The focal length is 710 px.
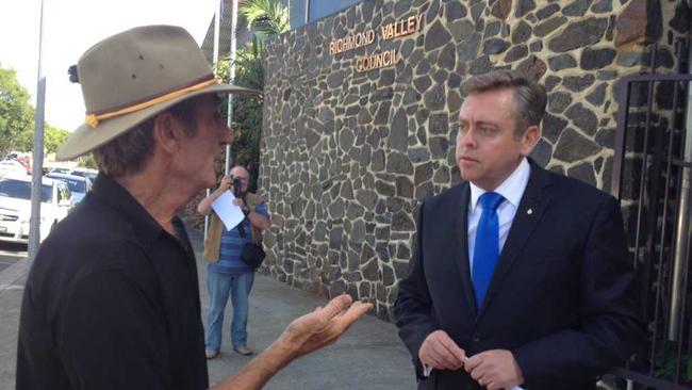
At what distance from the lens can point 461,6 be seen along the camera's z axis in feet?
24.6

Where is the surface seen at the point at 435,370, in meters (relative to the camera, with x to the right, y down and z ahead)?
(0.34, 0.66, 2.66)

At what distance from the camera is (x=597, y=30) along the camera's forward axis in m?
5.61

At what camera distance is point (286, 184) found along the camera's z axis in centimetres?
1171

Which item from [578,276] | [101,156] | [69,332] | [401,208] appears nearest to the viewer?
[69,332]

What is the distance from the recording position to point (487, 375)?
7.72 ft

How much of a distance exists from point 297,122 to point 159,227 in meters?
9.92

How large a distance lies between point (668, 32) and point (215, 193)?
4.11m

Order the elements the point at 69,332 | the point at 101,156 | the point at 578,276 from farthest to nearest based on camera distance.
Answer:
1. the point at 578,276
2. the point at 101,156
3. the point at 69,332

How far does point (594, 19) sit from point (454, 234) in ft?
12.1

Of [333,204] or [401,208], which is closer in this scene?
[401,208]

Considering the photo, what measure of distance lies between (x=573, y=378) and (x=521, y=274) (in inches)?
15.4

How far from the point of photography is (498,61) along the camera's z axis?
6820 mm

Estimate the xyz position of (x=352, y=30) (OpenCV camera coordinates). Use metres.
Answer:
(0.10, -2.30, 9.85)

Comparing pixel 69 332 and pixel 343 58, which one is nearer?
pixel 69 332

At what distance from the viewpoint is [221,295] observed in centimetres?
684

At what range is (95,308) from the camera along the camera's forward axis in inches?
54.7

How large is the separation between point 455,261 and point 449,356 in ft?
1.20

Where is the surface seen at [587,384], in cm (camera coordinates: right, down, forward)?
(88, 69, 258)

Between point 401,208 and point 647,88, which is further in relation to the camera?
point 401,208

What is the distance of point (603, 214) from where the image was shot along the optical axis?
2.48 metres

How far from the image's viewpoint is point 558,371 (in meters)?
2.37

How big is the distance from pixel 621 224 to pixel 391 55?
259 inches
